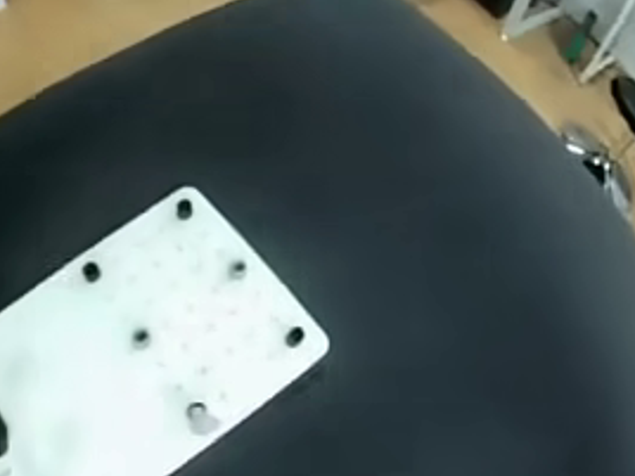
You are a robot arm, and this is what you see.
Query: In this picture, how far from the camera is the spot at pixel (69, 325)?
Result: Approx. 29.9 cm
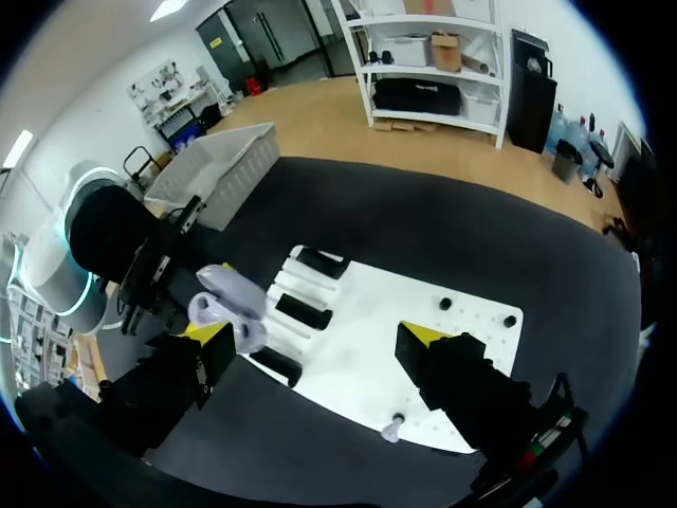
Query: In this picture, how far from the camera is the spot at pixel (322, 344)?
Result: Approx. 21.9 cm
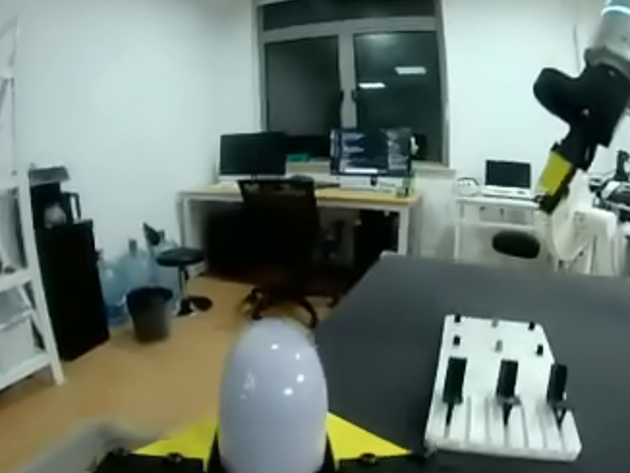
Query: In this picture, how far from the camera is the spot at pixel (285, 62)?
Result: Approx. 344.8 cm
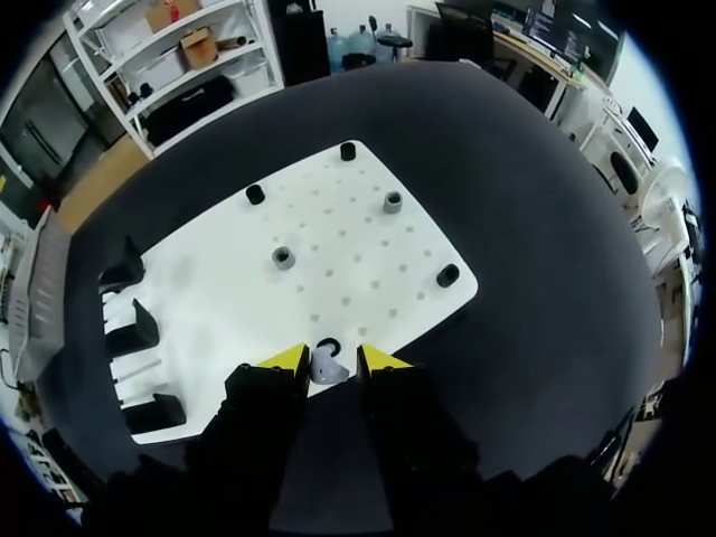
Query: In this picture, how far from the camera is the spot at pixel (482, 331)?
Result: Approx. 12.7 cm
